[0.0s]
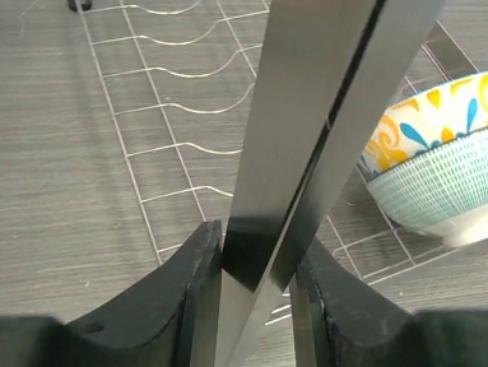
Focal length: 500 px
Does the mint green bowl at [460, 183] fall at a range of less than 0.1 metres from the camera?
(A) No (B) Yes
(A) No
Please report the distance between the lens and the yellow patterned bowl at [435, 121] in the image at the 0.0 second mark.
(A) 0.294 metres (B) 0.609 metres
(A) 0.294 metres
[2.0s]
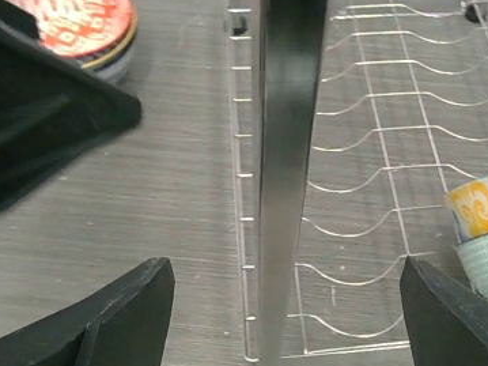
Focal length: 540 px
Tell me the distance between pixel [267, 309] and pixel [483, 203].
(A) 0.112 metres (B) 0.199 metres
(B) 0.199 metres
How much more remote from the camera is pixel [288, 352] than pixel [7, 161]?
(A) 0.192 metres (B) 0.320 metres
(A) 0.192 metres
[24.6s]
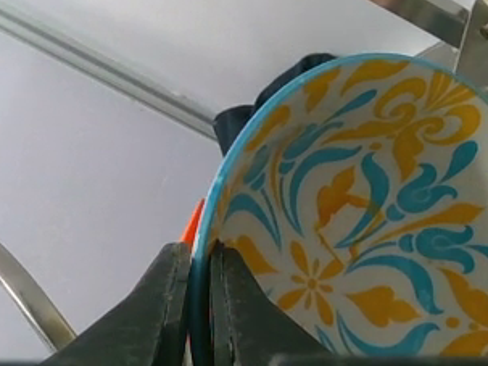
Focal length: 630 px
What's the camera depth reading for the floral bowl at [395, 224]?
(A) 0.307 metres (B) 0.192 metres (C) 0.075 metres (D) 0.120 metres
(B) 0.192 metres
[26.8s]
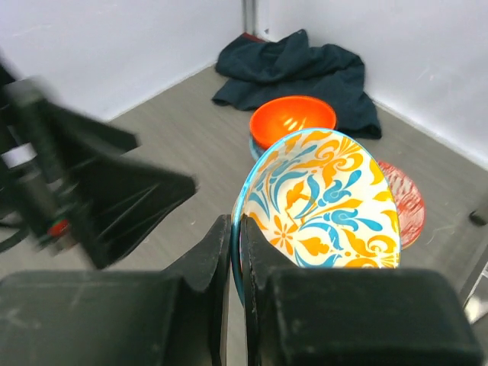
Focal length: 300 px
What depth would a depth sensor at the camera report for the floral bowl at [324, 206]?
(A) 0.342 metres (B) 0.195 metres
(B) 0.195 metres
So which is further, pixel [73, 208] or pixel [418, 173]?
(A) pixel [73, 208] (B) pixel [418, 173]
(B) pixel [418, 173]
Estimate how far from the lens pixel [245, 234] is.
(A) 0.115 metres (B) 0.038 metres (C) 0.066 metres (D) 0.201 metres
(A) 0.115 metres
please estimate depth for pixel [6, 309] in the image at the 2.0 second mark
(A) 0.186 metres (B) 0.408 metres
(B) 0.408 metres
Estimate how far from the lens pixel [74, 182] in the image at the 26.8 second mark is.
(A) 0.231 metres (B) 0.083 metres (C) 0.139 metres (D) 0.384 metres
(C) 0.139 metres
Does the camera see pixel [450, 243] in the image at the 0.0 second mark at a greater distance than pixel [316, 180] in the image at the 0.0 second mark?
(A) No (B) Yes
(B) Yes
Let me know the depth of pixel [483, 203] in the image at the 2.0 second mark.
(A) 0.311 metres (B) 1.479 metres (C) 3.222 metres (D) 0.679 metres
(A) 0.311 metres
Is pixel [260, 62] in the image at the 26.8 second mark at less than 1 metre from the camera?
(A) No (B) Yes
(B) Yes
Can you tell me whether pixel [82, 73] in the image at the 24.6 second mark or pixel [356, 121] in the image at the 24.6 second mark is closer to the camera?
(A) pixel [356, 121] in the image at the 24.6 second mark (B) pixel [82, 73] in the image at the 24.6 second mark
(A) pixel [356, 121] in the image at the 24.6 second mark
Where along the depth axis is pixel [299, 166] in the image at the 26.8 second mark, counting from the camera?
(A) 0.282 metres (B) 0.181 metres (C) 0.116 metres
(B) 0.181 metres
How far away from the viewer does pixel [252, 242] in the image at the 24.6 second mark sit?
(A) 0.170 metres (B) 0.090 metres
(A) 0.170 metres
